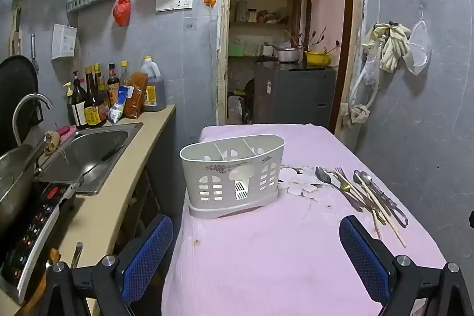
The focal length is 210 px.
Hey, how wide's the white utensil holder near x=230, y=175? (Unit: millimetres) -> 173 mm
